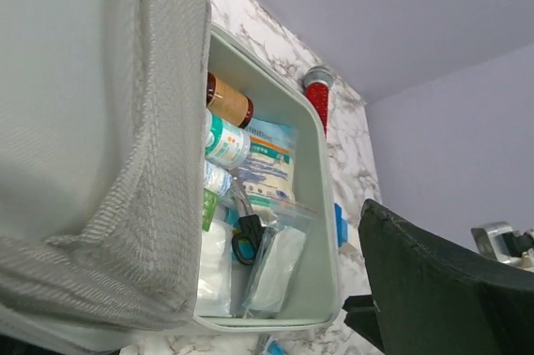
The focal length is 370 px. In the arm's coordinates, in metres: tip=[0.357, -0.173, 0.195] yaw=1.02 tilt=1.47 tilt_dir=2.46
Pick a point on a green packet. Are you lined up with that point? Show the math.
Green packet: at (211, 199)
Spot straight below the gripper: (43, 272)
Gap right in the picture: about 0.102 m
Gap up in the picture: about 0.078 m
Picture right, in the arm's axes = (cos(yaw), sin(yaw)) = (cos(1.02), sin(1.02)) = (0.523, 0.852)
Picture up, in the arm's axes = (-sin(yaw), cos(yaw)) = (-0.852, 0.523)
Move = gap right * picture right + gap up * picture up = 0.102 * (0.523, 0.852) + 0.078 * (-0.852, 0.523) = (-0.013, 0.128) m
New position = tip + move = (0.357, -0.173) + (-0.013, 0.128) = (0.344, -0.045) m
Distance to move = sqrt((-0.013)^2 + 0.128^2) = 0.129 m
Lined up (within 0.02 m)? 0.129 >= 0.02, so no
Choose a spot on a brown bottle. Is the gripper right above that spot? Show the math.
Brown bottle: at (225, 101)
Spot straight below the gripper: (43, 272)
Gap right in the picture: about 0.098 m
Gap up in the picture: about 0.181 m
Picture right, in the arm's axes = (cos(yaw), sin(yaw)) = (cos(1.02), sin(1.02)) = (0.523, 0.852)
Picture up, in the arm's axes = (-sin(yaw), cos(yaw)) = (-0.852, 0.523)
Move = gap right * picture right + gap up * picture up = 0.098 * (0.523, 0.852) + 0.181 * (-0.852, 0.523) = (-0.103, 0.178) m
New position = tip + move = (0.357, -0.173) + (-0.103, 0.178) = (0.254, 0.005) m
Distance to move = sqrt((-0.103)^2 + 0.178^2) = 0.206 m
Lined up (within 0.02 m)? 0.206 >= 0.02, so no
